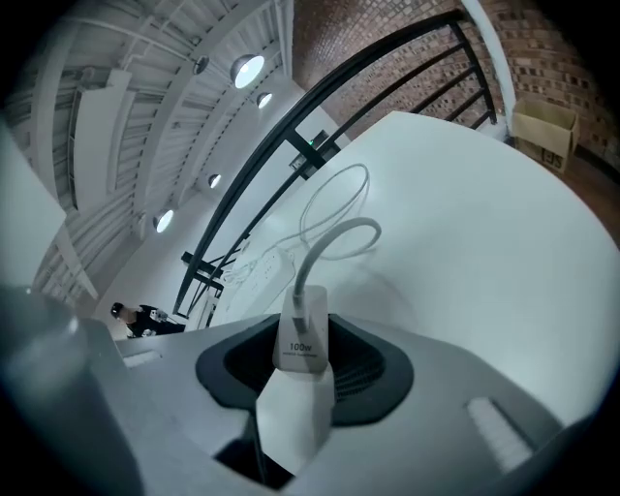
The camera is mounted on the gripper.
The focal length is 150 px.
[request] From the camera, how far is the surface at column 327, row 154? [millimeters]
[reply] Close to 4843 mm.
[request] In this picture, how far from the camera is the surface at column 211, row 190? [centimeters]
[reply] That's 515.1 cm.
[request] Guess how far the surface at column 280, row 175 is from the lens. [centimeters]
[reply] Somewhere near 514.1 cm.
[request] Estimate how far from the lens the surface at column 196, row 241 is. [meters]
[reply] 3.941 m from the camera.
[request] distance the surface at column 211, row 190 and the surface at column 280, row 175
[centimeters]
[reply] My estimate is 292.1 cm.
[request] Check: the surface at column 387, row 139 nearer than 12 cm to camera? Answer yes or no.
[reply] No.
